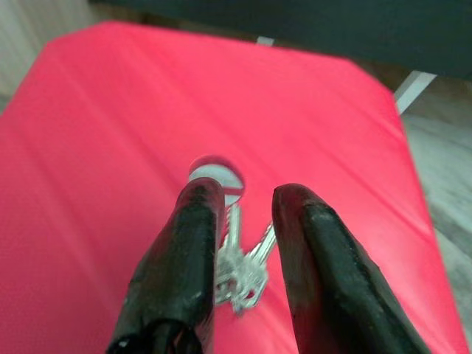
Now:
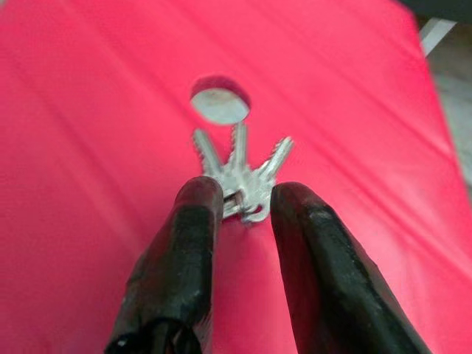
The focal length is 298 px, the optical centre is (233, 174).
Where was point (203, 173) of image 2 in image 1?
hidden
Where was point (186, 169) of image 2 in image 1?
hidden
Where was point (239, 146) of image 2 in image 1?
[233, 229]
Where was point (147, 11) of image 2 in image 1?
[150, 90]
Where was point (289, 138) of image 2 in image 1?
hidden
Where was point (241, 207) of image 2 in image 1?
[233, 294]
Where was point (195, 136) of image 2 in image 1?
hidden
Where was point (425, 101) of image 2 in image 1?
[405, 180]
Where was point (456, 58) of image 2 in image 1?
[440, 103]
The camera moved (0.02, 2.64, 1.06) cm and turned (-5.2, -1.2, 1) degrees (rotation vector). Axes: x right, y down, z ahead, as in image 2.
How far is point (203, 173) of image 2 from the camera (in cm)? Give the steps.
Match in image 1: hidden, so can't triangulate
Depth ~ 12.9 cm
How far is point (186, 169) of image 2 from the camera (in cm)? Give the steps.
Match in image 1: hidden, so can't triangulate
Depth ~ 12.9 cm
